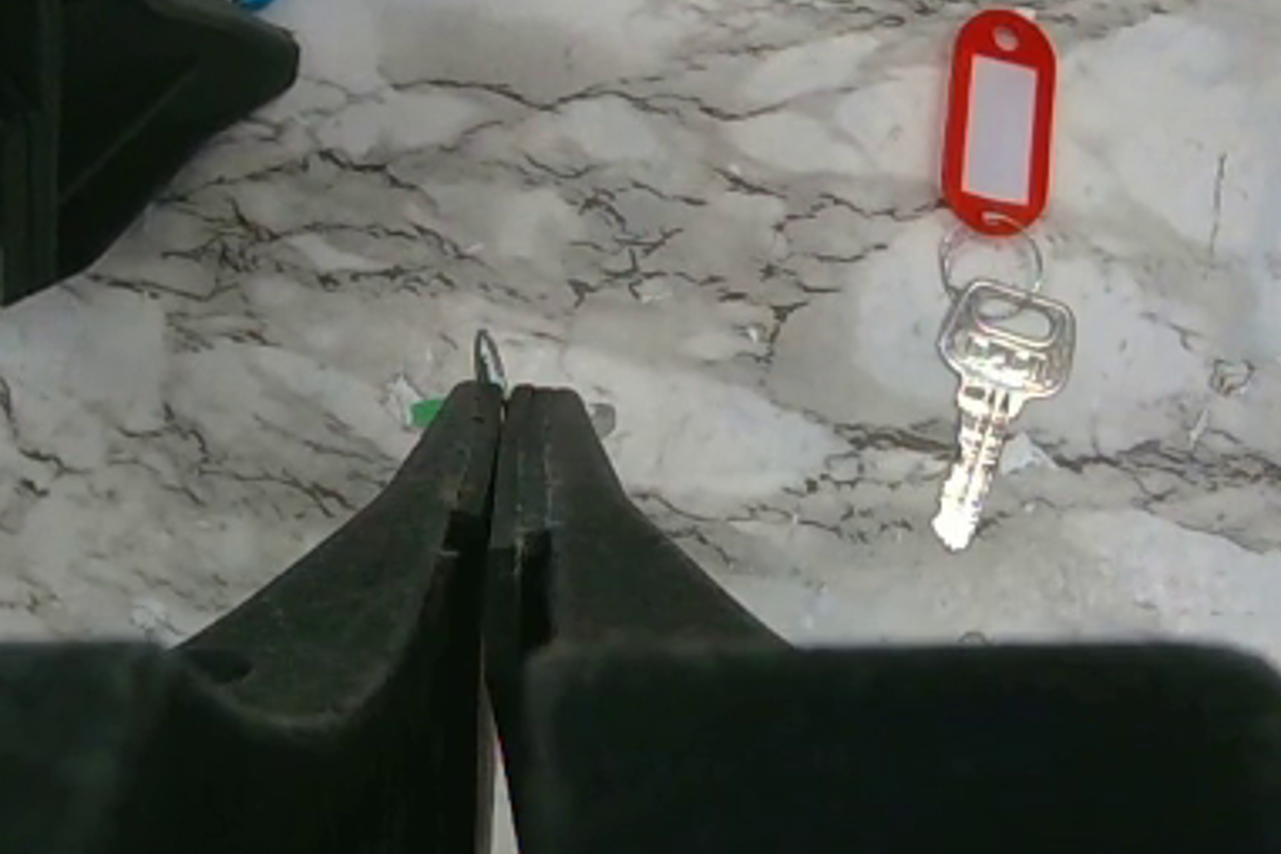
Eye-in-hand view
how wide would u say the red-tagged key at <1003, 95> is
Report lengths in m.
0.022 metres
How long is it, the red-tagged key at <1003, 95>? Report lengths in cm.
4.7 centimetres
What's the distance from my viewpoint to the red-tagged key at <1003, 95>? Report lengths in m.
0.270 metres
